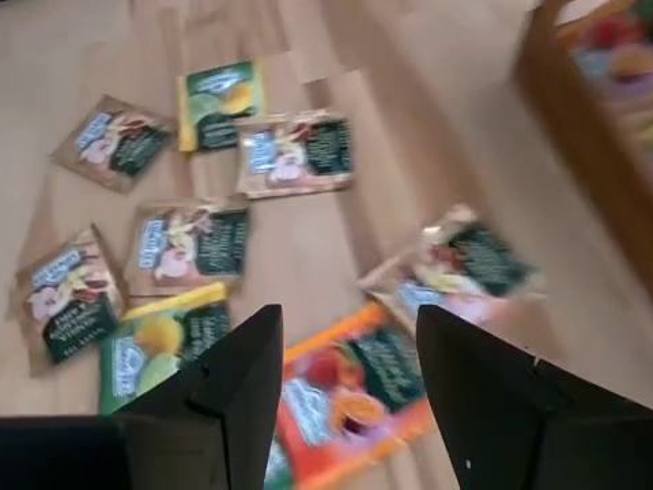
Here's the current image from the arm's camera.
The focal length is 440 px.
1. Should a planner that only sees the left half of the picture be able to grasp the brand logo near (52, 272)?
yes
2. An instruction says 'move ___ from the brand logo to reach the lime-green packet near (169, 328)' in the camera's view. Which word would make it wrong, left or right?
left
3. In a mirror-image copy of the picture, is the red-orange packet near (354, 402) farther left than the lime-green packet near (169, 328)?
yes
